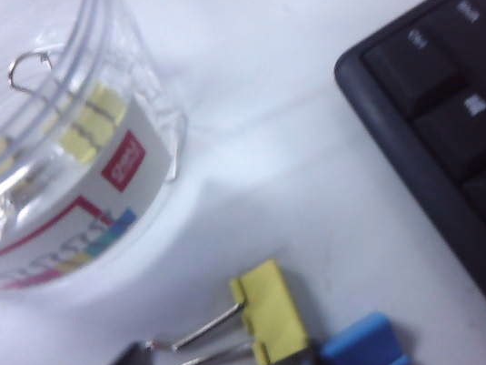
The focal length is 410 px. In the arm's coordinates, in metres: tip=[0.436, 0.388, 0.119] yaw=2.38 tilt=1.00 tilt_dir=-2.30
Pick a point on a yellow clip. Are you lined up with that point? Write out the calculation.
Yellow clip: pixel (270, 313)
Where the gripper would land if it went straight down: (239, 353)
Gap right in the image ≈ 0.009 m
Gap up in the image ≈ 0.010 m
Image right, in the arm's axes = (cos(yaw), sin(yaw)) = (cos(2.38), sin(2.38)) = (-0.724, 0.690)
Image up, in the arm's axes = (-sin(yaw), cos(yaw)) = (-0.690, -0.724)
Move = gap right · image right + gap up · image up = 0.009 · (-0.724, 0.690) + 0.010 · (-0.690, -0.724) = (-0.013, -0.001) m
New position = tip + move = (0.436, 0.388) + (-0.013, -0.001) = (0.423, 0.387) m
Length of the move = √((-0.013)² + (-0.001)²) = 0.013 m
Lined up (within 0.02 m)? 0.013 < 0.02, so yes
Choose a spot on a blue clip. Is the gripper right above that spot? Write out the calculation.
Blue clip: pixel (363, 351)
Where the gripper would land if it went straight down: (239, 353)
Gap right in the image ≈ 0.034 m
Gap up in the image ≈ 0.001 m
Image right, in the arm's axes = (cos(yaw), sin(yaw)) = (cos(2.38), sin(2.38)) = (-0.724, 0.690)
Image up, in the arm's axes = (-sin(yaw), cos(yaw)) = (-0.690, -0.724)
Move = gap right · image right + gap up · image up = 0.034 · (-0.724, 0.690) + 0.001 · (-0.690, -0.724) = (-0.025, 0.023) m
New position = tip + move = (0.436, 0.388) + (-0.025, 0.023) = (0.411, 0.411) m
Length of the move = √((-0.025)² + 0.023²) = 0.034 m
Lined up (within 0.02 m)? 0.034 ≥ 0.02, so no
